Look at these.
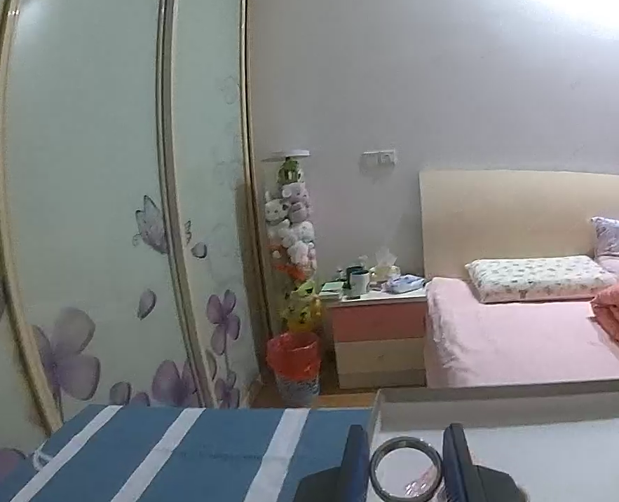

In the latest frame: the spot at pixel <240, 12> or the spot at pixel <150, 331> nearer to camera the spot at pixel <150, 331>
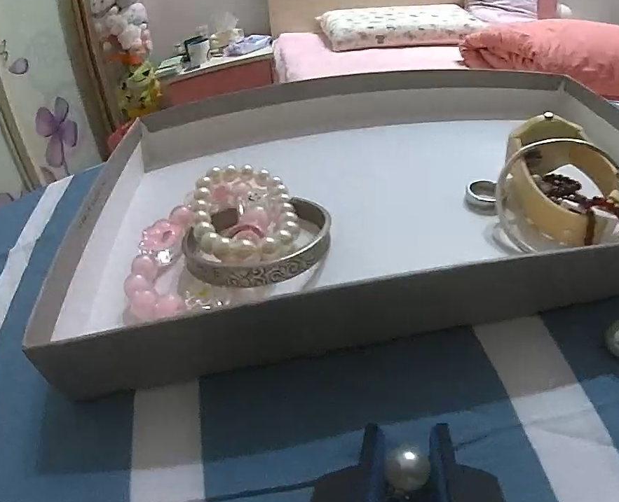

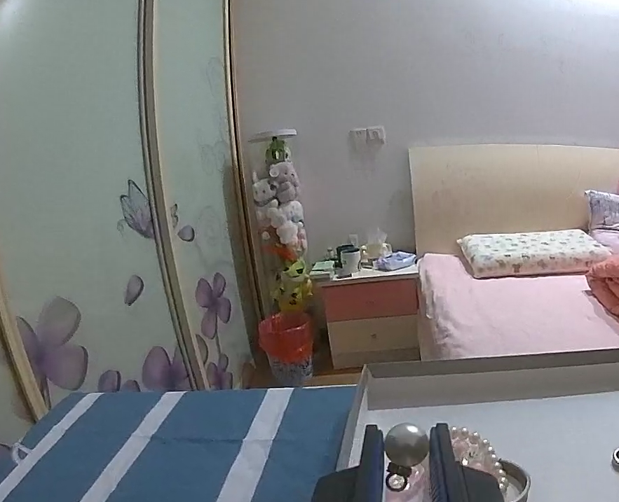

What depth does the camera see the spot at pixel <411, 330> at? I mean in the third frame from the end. 6.3 ft
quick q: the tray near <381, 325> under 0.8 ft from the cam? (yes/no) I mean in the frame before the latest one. yes
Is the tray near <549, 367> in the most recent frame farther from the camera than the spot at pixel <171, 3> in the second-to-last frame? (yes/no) no
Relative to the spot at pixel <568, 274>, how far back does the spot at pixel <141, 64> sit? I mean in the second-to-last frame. 5.3 ft
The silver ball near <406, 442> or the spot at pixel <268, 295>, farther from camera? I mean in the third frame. the spot at pixel <268, 295>
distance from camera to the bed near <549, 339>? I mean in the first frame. 4.1 ft
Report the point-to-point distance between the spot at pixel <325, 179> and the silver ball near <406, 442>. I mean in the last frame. 7.1 ft
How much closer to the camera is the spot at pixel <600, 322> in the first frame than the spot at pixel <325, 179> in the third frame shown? 3.1 ft
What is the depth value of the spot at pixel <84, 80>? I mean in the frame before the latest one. 5.7 ft
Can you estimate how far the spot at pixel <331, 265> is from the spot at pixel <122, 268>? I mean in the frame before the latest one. 0.4 ft
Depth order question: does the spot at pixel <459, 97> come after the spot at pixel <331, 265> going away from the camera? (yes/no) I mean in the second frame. yes
